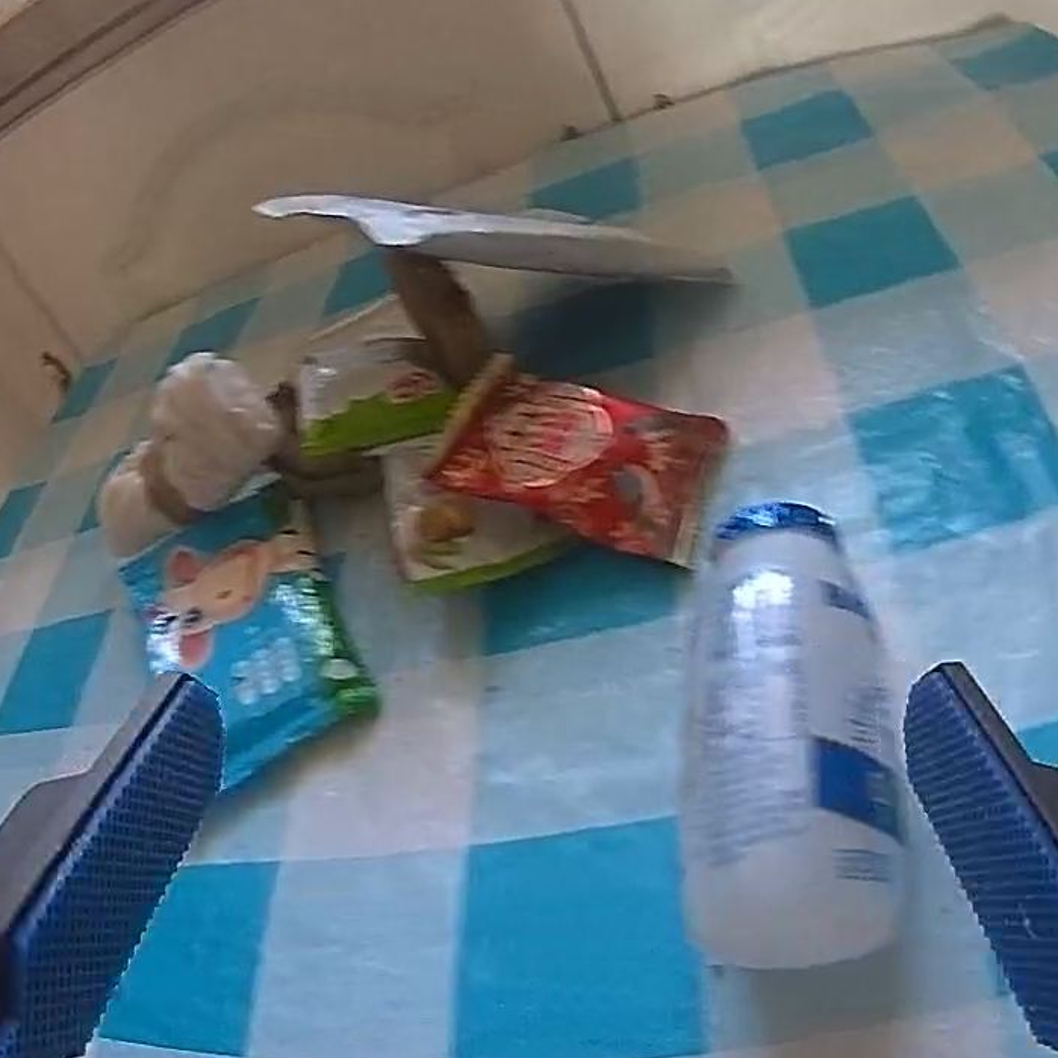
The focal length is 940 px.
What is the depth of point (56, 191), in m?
0.509
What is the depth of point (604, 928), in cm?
17.9
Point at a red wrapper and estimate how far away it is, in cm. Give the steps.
Position in the image: (612, 468)
Endpoints: (450, 419), (702, 495)
Apparent size = √((702 - 450)² + (495 - 419)²) = 263 px
Physical size ≈ 7.7 cm
Distance = focal length × physical size / apparent size = 940 × 7.7 / 263 = 27.5 cm
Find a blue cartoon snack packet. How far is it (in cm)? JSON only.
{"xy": [233, 598], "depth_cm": 28.8}
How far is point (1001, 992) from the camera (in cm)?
13.6
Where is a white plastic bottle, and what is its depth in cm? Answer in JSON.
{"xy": [789, 824], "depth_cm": 14.1}
